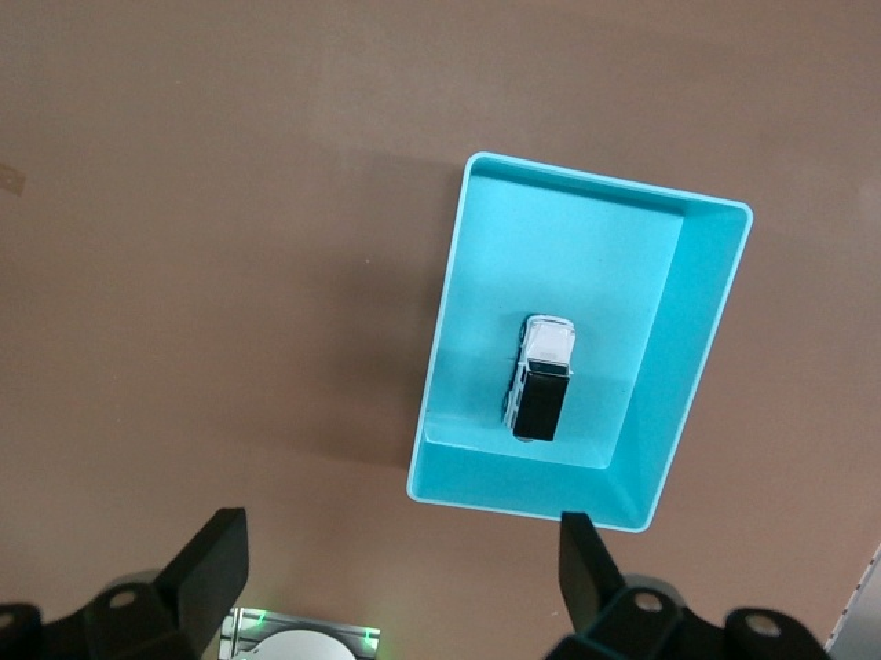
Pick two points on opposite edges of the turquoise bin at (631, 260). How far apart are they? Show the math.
Physical size ≈ 25.5 cm
Edge pixels: (437, 323), (699, 375)
Apparent size = √((699 − 437)² + (375 − 323)²) = 267 px
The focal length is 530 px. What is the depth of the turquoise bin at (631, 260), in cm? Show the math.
Distance from the camera = focal length × physical size ÷ apparent size = 530 × 25.5 ÷ 267 = 50.6 cm
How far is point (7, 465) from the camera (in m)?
0.600
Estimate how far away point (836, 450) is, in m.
0.609
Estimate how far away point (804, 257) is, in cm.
54.5
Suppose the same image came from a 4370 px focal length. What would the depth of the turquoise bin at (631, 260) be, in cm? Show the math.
Distance from the camera = focal length × physical size ÷ apparent size = 4370 × 25.5 ÷ 267 = 417.4 cm
